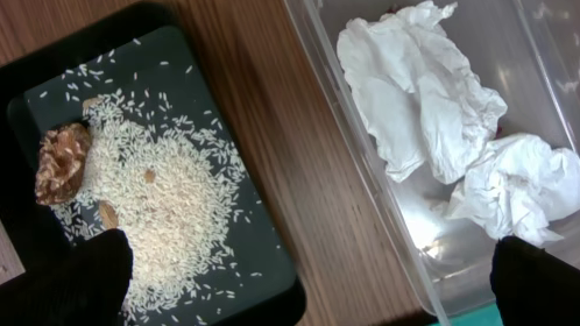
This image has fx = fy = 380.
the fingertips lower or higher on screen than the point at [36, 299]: higher
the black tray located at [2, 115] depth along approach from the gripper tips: 21 cm
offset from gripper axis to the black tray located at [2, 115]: 26 cm to the left; 6 cm down
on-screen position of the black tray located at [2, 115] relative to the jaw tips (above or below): above
